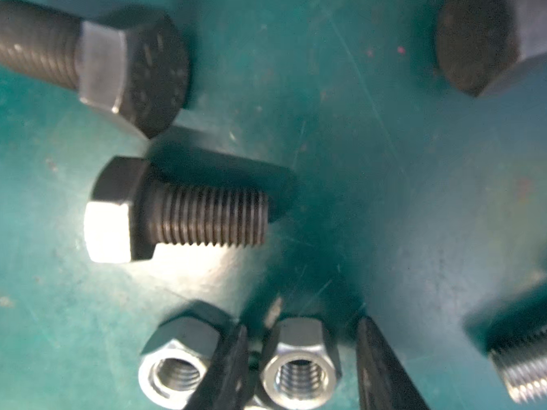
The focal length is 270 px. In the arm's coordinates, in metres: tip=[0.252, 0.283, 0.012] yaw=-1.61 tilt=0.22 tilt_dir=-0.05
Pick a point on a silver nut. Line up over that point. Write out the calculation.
Silver nut: pixel (300, 374)
Going straight down, the gripper lands at: (305, 352)
Gap right in the image ~ -0.002 m
Gap up in the image ~ -0.004 m
Image right, in the arm's axes = (cos(yaw), sin(yaw)) = (cos(-1.61), sin(-1.61)) = (-0.039, -0.999)
Image up, in the arm's axes = (-sin(yaw), cos(yaw)) = (0.999, -0.039)
Move = gap right * image right + gap up * image up = -0.002 * (-0.039, -0.999) + (-0.004) * (0.999, -0.039) = (-0.004, 0.002) m
Target = tip + move = (0.252, 0.283) + (-0.004, 0.002) = (0.248, 0.285) m
Distance to move = sqrt((-0.004)**2 + 0.002**2) = 0.004 m
Already lined up (within 0.02 m)? 0.004 < 0.02, so yes
